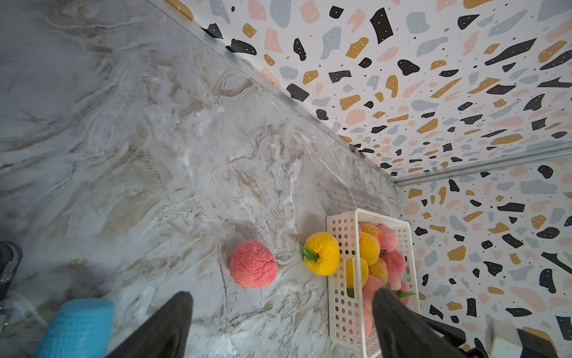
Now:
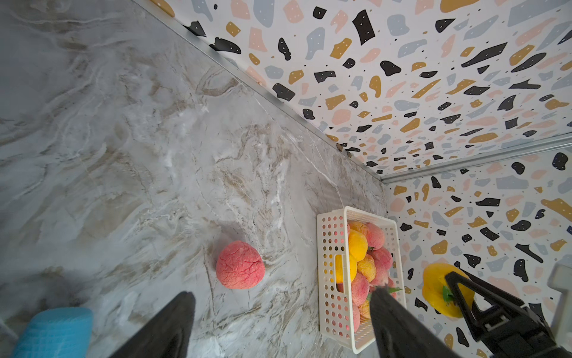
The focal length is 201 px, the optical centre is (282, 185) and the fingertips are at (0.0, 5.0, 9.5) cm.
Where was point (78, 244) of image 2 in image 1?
[102, 238]
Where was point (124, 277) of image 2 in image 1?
[143, 272]
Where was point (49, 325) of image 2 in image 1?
[75, 314]
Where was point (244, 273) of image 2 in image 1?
[257, 272]
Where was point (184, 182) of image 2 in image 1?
[200, 181]
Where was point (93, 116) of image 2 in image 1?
[117, 116]
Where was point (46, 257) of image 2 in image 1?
[72, 249]
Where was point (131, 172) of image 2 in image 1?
[151, 170]
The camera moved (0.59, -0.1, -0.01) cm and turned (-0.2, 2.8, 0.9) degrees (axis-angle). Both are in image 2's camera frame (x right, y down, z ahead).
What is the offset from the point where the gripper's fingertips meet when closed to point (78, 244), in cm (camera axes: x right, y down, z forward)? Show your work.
In image 1: (102, 238)
Lens distortion: small
With the camera's turn undone = (102, 238) rotated by (0.2, -2.8, -0.9) degrees = (85, 243)
Parallax in x = 85 − 78 = 7 px, too small to triangulate
Estimated depth ≈ 19.5 cm
Right of the camera ≈ -19.9 cm
Down from the camera ≈ 5.3 cm
Offset = (right, down, depth) − fingertips = (-19.9, 5.3, 19.5) − (0.0, 5.0, 9.5) = (-19.9, 0.3, 10.0) cm
Would closing now pinch that exact spot? no
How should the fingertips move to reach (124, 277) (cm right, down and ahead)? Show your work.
In image 1: (143, 272)
Lens distortion: small
With the camera's turn undone = (143, 272) rotated by (0.2, -2.8, -0.9) degrees = (130, 277)
Parallax in x = 130 − 124 = 6 px, too small to triangulate
Estimated depth ≈ 21.5 cm
Right of the camera ≈ -17.0 cm
Down from the camera ≈ 9.2 cm
Offset = (right, down, depth) − fingertips = (-17.0, 9.2, 21.5) − (0.0, 5.0, 9.5) = (-17.0, 4.2, 12.0) cm
Would closing now pinch that exact spot? no
